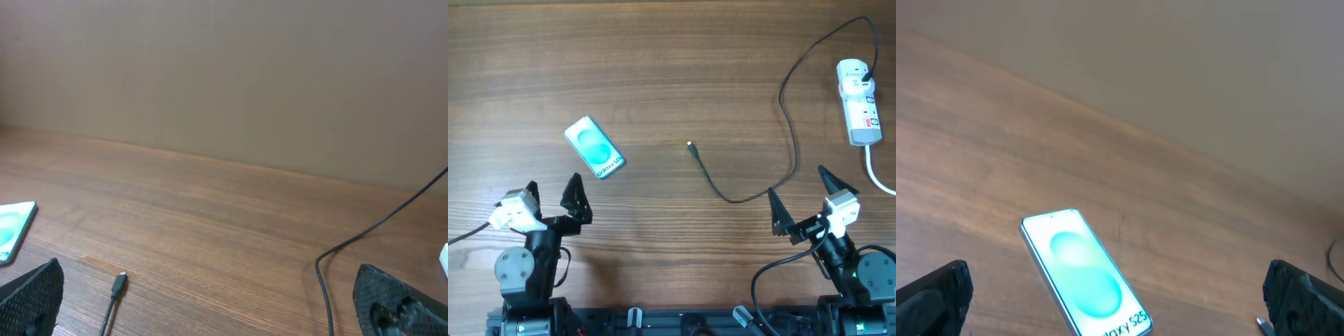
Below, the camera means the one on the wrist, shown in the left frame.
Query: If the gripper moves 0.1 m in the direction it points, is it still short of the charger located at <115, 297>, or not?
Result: yes
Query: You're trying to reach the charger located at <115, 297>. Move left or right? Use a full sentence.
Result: Aligning the TCP with the charger located at <115, 297> requires a shift to the left.
